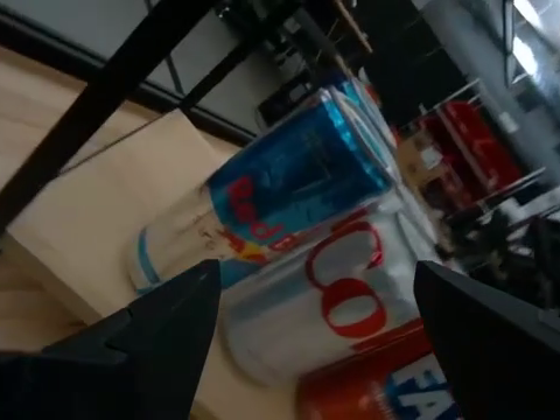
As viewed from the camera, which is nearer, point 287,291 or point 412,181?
point 287,291

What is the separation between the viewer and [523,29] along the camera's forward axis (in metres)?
3.779

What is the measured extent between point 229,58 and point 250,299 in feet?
0.636

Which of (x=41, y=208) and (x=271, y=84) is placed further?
(x=271, y=84)

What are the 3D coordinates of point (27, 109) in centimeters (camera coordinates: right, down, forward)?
(-17.0, -6.8, 25.5)

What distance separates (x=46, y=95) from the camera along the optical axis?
27.5 centimetres

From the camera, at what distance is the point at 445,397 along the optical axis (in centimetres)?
19.4

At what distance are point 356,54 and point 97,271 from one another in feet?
13.386

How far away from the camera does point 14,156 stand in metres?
0.229

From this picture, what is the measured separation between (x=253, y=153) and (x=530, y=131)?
4553 millimetres

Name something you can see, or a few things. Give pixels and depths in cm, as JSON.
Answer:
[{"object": "blue can", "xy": [301, 175], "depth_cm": 15.2}]

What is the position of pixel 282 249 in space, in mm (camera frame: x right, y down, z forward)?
(1, 18, 175)

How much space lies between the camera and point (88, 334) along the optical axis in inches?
2.49

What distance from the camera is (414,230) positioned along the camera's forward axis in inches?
8.15

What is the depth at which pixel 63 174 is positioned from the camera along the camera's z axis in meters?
0.198

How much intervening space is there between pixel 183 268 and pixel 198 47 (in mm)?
2989

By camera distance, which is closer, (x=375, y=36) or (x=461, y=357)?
(x=461, y=357)

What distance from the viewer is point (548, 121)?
3762 mm
